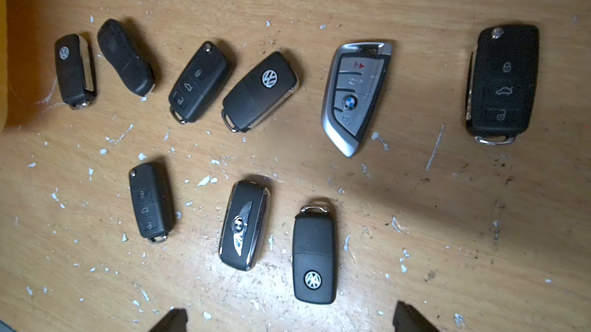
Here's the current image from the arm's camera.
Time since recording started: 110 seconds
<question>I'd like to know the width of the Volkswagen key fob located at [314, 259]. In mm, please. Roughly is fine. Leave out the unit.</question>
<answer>32</answer>
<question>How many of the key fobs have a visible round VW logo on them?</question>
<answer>Three of the key fobs show a round VW logo.</answer>
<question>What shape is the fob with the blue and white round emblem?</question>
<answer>It is an angular, elongated shape that tapers towards one end, a bit like a blade.</answer>
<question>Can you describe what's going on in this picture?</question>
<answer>A collection of mostly black car key fobs is spread out on a worn, wood-coloured surface with pale scratches and chips. Some lie with their buttons facing up, while others show their logos. Two dark, blurry tips poke in at the bottom edge, and something yellow-orange is at the upper left.</answer>
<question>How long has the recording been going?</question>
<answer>110 seconds</answer>
